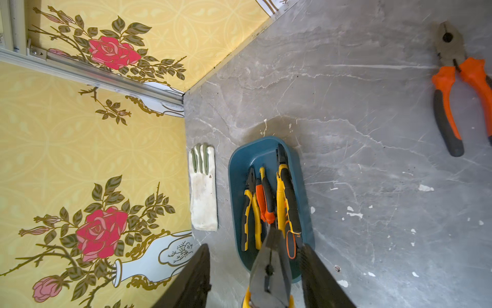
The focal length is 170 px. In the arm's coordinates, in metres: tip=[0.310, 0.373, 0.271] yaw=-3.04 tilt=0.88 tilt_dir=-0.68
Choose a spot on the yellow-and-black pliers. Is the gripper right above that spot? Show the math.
Yellow-and-black pliers: at (250, 194)
Where the gripper would land: (353, 201)
Gap right in the picture ~ -0.196 m
Gap up in the picture ~ 0.002 m
Picture right, in the arm's axes = (cos(yaw), sin(yaw)) = (cos(-3.04), sin(-3.04)) = (-0.995, -0.101)
Picture up, in the arm's axes = (-sin(yaw), cos(yaw)) = (0.101, -0.995)
Move = gap right * picture right + gap up * picture up = -0.196 * (-0.995, -0.101) + 0.002 * (0.101, -0.995) = (0.195, 0.018) m
New position = tip + move = (0.310, 0.373) + (0.195, 0.018) = (0.505, 0.391) m
Distance to move = sqrt(0.195**2 + 0.018**2) = 0.196 m
Lined up (within 0.02 m)? 0.196 >= 0.02, so no
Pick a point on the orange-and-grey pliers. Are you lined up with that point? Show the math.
Orange-and-grey pliers: at (450, 45)
Where the gripper would land: (353, 201)
Gap right in the picture ~ 0.123 m
Gap up in the picture ~ 0.198 m
Picture right, in the arm's axes = (cos(yaw), sin(yaw)) = (cos(-3.04), sin(-3.04)) = (-0.995, -0.101)
Picture up, in the arm's axes = (-sin(yaw), cos(yaw)) = (0.101, -0.995)
Move = gap right * picture right + gap up * picture up = 0.123 * (-0.995, -0.101) + 0.198 * (0.101, -0.995) = (-0.102, -0.209) m
New position = tip + move = (0.310, 0.373) + (-0.102, -0.209) = (0.208, 0.164) m
Distance to move = sqrt((-0.102)**2 + (-0.209)**2) = 0.233 m
Lined up (within 0.02 m)? 0.233 >= 0.02, so no
